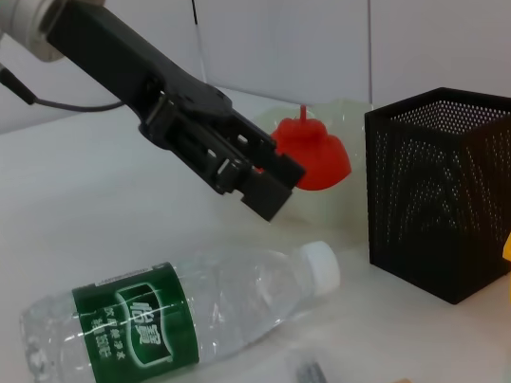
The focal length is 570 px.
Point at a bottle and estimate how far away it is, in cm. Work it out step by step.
Pixel: (110, 335)
Opposite edges: (167, 264), (198, 363)
Size in pixels = sqrt((198 - 167)^2 + (363 - 264)^2) = 104 px
Physical size: about 5.6 cm
Distance = focal length * physical size / size in pixels = 570 * 5.6 / 104 = 30.7 cm
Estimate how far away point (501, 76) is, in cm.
55.4
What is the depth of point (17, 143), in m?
0.81
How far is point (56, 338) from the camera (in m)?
0.28
